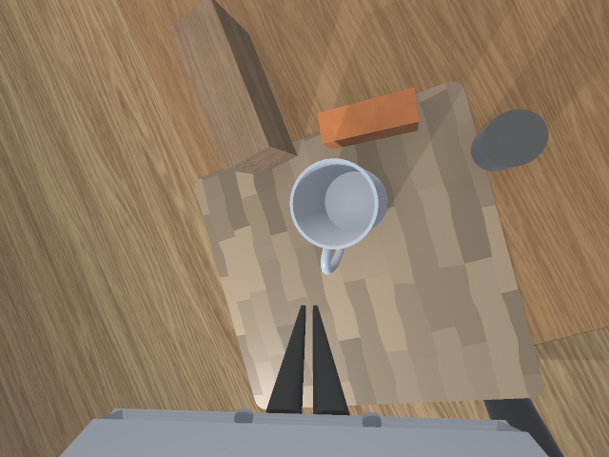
The camera is separated from the block at 369,120 by 30.8 centimeters.
The camera sees the cylinder at 510,141 at a depth of 26.0 centimeters.
From the viewpoint of this photo, the mug at 336,207 is 37.0 centimeters away.
The block at 369,120 lies at a distance from the cylinder at 510,141 of about 12.8 centimeters.
The estimated depth of the spot at pixel 560,413 from the camera is 86.1 centimeters.
The depth of the spot at pixel 598,164 is 28.5 centimeters.
Seen from the camera, the spot at pixel 520,78 lies at a depth of 29.8 centimeters.
The camera's distance to the spot at pixel 432,189 comes out to 33.5 centimeters.
